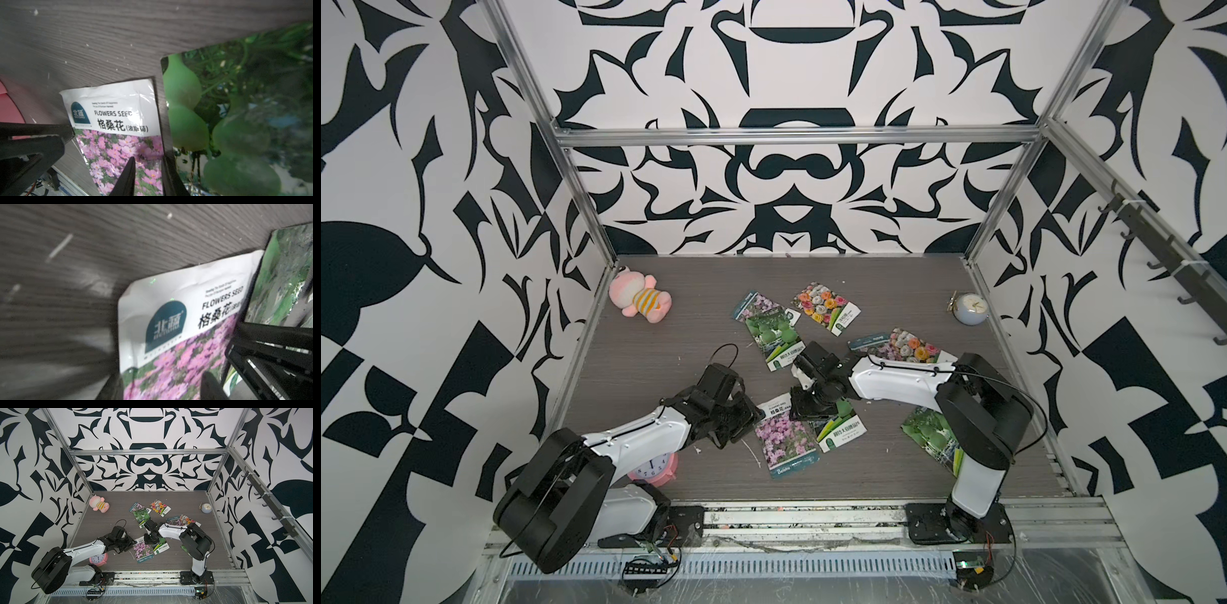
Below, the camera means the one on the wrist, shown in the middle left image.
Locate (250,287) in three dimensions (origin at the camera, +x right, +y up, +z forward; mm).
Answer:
(72, 11, 158)

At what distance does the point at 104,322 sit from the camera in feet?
0.272

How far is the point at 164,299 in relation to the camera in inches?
3.86

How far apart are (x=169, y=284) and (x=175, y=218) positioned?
2.9cm

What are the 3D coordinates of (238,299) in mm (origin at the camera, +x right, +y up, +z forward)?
(60, 3, 152)

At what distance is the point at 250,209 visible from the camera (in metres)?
0.104

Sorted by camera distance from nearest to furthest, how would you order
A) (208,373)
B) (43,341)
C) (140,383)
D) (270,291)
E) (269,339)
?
(43,341) → (208,373) → (140,383) → (269,339) → (270,291)

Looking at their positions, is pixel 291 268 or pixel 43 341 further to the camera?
pixel 291 268

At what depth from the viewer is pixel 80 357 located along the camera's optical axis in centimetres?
8.5

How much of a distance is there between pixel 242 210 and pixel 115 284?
0.074 meters

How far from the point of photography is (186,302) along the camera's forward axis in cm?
11.1

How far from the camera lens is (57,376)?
82mm

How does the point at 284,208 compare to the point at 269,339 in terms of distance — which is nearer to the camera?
the point at 284,208

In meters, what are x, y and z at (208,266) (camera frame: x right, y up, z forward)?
(0.028, 0.018, 0.107)

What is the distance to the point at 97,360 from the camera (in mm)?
92

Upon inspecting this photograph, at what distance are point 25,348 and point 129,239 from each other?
47 millimetres

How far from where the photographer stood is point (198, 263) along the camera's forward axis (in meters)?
0.101

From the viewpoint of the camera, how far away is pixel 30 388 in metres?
0.077

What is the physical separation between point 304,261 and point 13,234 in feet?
0.816

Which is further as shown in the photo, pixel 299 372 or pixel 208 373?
pixel 299 372

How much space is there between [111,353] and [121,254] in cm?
4.5

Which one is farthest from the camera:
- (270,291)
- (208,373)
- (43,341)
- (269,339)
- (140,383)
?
(270,291)
